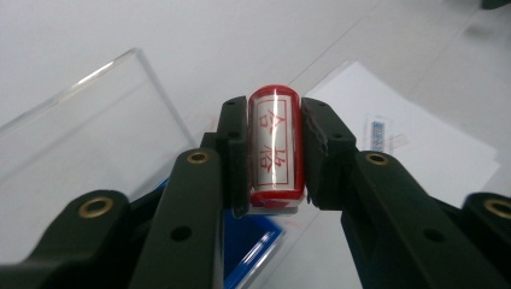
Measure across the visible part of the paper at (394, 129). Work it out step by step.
Real size ≈ 15.9 cm
Opposite edges: (321, 83), (483, 185)
Size in pixels = √((483 - 321)² + (185 - 83)²) = 191 px
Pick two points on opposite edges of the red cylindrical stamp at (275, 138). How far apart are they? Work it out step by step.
Real size ≈ 4.9 cm
Opposite edges: (273, 85), (278, 207)
Size in pixels = √((278 - 273)² + (207 - 85)²) = 122 px
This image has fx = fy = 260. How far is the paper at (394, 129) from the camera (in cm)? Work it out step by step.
Depth = focal length · real size / size in pixels = 260 · 15.9 / 191 = 21.6 cm
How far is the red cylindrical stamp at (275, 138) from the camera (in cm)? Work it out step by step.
Depth = focal length · real size / size in pixels = 260 · 4.9 / 122 = 10.4 cm
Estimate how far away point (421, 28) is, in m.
0.298
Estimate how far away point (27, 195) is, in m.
0.187
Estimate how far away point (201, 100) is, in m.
0.235
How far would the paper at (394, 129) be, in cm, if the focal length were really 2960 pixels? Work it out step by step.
Depth = focal length · real size / size in pixels = 2960 · 15.9 / 191 = 246.4 cm
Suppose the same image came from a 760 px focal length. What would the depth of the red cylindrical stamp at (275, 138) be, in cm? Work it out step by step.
Depth = focal length · real size / size in pixels = 760 · 4.9 / 122 = 30.5 cm
